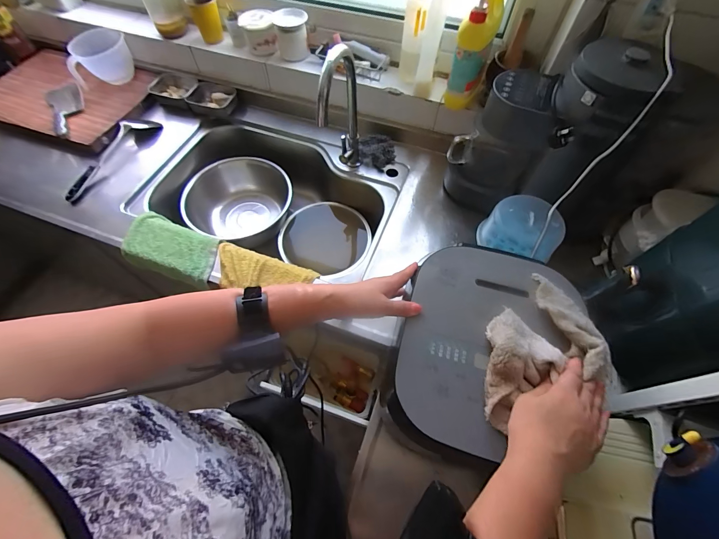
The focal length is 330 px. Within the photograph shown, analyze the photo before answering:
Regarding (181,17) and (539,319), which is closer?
(539,319)

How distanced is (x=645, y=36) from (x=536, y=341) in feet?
1.90

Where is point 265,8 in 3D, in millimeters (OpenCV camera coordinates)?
(-259, -723, 899)

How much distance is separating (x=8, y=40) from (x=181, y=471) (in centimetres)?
151.5

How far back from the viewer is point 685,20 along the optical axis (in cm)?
55.8

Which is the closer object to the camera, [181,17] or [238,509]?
[238,509]

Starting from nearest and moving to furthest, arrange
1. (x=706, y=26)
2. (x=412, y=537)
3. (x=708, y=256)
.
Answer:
1. (x=412, y=537)
2. (x=708, y=256)
3. (x=706, y=26)

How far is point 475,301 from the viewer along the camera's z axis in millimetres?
455

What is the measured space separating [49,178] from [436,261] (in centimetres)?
132.5

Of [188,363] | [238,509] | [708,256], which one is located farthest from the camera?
[708,256]

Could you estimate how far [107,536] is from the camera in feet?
0.62

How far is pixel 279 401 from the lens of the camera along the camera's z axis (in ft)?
1.52

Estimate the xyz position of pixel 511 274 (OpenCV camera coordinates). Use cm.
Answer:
(22.3, 0.6, 47.8)

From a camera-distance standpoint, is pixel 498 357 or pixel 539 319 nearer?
pixel 498 357

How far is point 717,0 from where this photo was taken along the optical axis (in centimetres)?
52.6

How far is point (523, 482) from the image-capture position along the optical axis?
1.001 ft

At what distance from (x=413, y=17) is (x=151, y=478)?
3.025ft

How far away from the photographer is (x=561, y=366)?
38.2 centimetres

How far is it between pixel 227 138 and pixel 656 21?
1.00 meters

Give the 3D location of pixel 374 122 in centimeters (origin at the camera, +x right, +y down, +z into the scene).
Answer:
(4.4, -41.7, 91.8)

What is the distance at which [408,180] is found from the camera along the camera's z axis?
2.861ft

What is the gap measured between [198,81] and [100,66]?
266 mm

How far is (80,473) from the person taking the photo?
212mm
